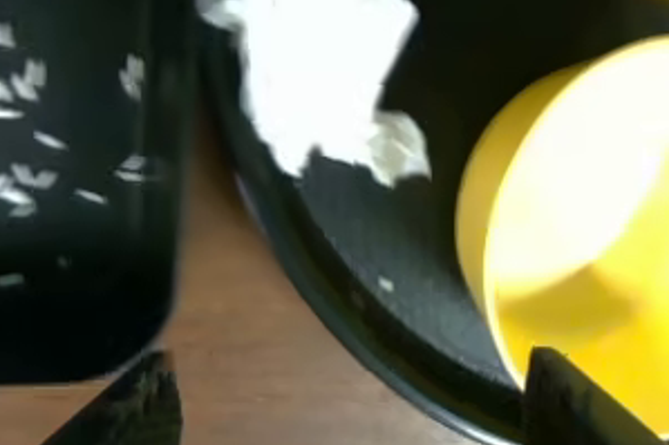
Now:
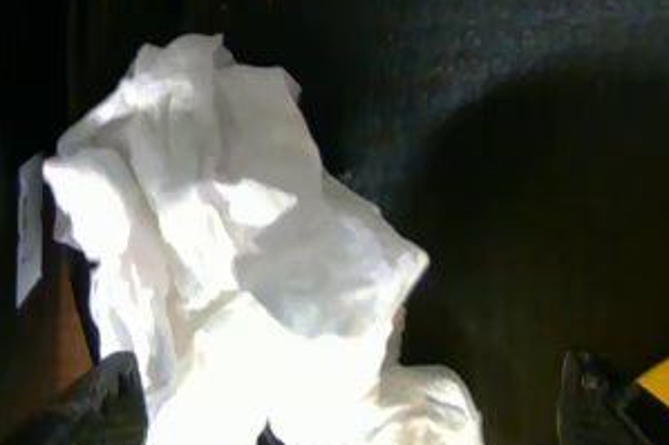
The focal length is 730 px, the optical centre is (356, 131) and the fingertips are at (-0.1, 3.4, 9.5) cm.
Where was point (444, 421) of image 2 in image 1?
[404, 142]
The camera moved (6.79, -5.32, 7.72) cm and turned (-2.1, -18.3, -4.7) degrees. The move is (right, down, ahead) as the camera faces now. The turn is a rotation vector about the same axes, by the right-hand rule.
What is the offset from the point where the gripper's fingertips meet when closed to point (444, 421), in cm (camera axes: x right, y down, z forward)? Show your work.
Match in image 1: (404, 142)
Lens distortion: small
Corrected for the turn = (404, 142) rotated by (2.1, 18.3, 4.7) degrees = (652, 129)
Disparity in y = 129 - 421 = -292 px
Pixels from centre = 129 - 131 = -2 px
Depth = (focal length * move down - pixels from centre * move ahead) / disparity = (730 * (-5.32) - (-2) * 7.72) / (-292) = (-3883.6 - (-15.44)) / (-292) = -3868.16 / (-292) = 13.2 cm
Right of the camera = (x - centre x) * depth / focal length = (444 - 356) * 13.2 / 730 = 1.6 cm
Down from the camera = (y - centre y) * depth / focal length = (421 - 131) * 13.2 / 730 = 5.2 cm
Offset = (right, down, depth) - fingertips = (1.6, 5.2, 13.2) - (-0.1, 3.4, 9.5) = (1.7, 1.8, 3.7) cm
Would closing now pinch that exact spot? no
